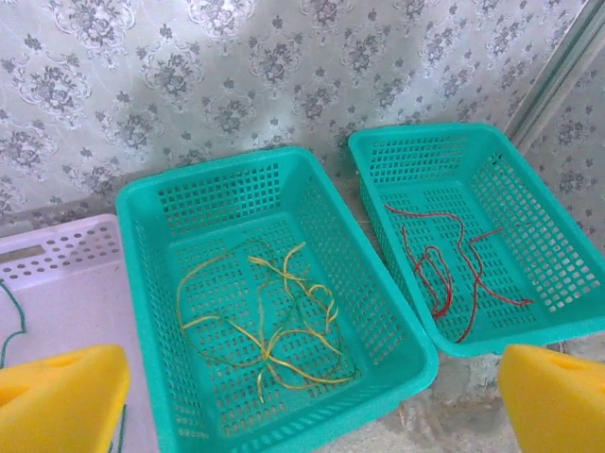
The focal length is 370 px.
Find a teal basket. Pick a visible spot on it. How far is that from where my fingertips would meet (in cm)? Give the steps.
Where the fingertips would meet: at (312, 366), depth ≈ 9.3 cm
Teal basket: at (183, 216), depth ≈ 51.3 cm
Ahead = object depth − fingertip depth = 51.3 − 9.3 = 42.0 cm
Right of the fingertips ≈ -17.2 cm
Down from the fingertips ≈ -5.0 cm
Total distance = √(ahead² + right² + down²) = √(42.0² + (-17.2)² + (-5.0)²) = 45.7 cm
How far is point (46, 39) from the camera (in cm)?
33.3
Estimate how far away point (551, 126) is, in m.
0.660
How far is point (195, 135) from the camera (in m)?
0.468
